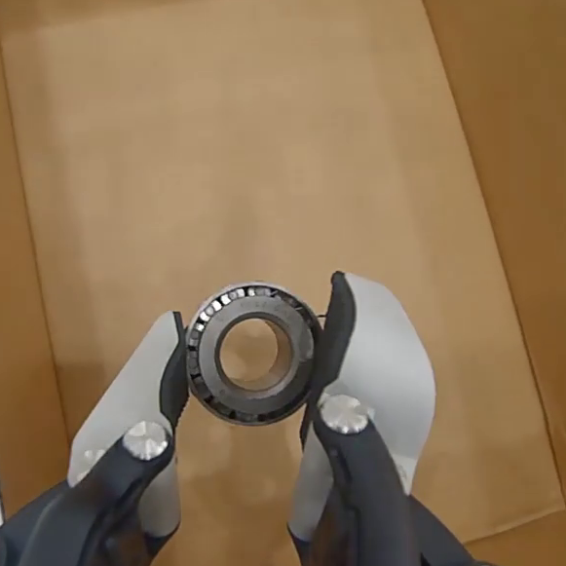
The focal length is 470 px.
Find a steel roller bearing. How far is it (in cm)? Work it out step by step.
Pixel: (268, 398)
Endpoints: (238, 423), (260, 282)
Span in the image = √((260 - 238)² + (423 - 282)²) = 143 px
Real span ≈ 3.7 cm
Distance = focal length × real span / span in the image = 470 × 3.7 / 143 = 12.2 cm
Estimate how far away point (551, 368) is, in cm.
18.1
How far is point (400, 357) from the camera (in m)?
0.096
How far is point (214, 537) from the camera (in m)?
0.185
